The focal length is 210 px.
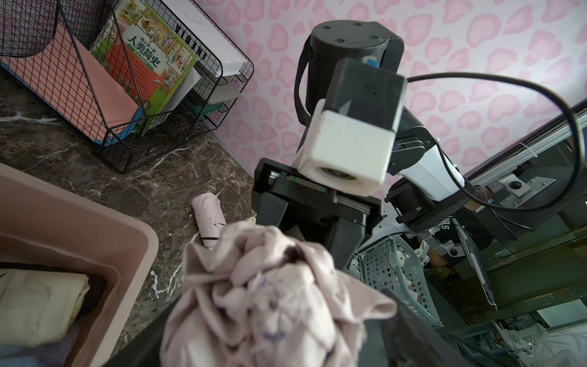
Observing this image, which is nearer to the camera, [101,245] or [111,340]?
[111,340]

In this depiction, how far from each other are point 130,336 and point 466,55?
90.3 centimetres

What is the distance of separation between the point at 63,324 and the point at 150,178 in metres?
0.307

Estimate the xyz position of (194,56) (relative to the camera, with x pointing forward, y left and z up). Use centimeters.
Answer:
(46.0, 20.7, 26.4)

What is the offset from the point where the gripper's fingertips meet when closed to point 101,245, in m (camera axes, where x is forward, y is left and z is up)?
(0.166, 0.236, -0.024)

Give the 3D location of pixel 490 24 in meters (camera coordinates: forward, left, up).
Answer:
(0.499, -0.496, 0.362)

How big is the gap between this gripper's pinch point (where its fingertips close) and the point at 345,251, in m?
0.055

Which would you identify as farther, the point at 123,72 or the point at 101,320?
the point at 123,72

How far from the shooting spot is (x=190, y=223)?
18.84 inches

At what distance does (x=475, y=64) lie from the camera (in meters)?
0.533

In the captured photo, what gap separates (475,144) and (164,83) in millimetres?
852

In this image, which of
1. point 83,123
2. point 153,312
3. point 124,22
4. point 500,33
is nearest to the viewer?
point 153,312

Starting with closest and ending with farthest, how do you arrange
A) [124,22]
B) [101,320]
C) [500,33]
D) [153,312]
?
[101,320], [153,312], [124,22], [500,33]

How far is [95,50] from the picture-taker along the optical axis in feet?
1.499

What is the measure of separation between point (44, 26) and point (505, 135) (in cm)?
113.0

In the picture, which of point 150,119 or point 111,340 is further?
point 150,119

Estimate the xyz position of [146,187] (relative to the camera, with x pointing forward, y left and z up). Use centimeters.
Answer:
(45.4, 30.8, -0.8)

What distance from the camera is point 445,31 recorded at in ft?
1.734

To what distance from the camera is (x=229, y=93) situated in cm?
61.9

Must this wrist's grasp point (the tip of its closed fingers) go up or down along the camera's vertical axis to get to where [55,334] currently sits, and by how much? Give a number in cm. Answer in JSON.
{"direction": "down", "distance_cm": 9.3}

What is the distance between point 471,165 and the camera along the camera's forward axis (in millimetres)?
625

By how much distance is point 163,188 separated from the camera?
480 mm

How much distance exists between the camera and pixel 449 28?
20.64 inches

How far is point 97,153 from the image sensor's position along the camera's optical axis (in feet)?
1.363

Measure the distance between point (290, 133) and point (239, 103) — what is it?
21.1 cm

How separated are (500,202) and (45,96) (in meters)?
1.103

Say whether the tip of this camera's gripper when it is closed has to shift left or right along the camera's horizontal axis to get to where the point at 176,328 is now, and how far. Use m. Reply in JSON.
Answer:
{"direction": "left", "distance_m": 0.032}
